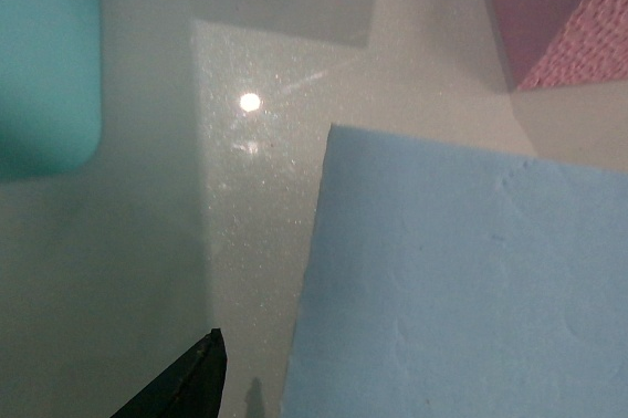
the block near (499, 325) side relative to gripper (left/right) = right
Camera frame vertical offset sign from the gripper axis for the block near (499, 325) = up
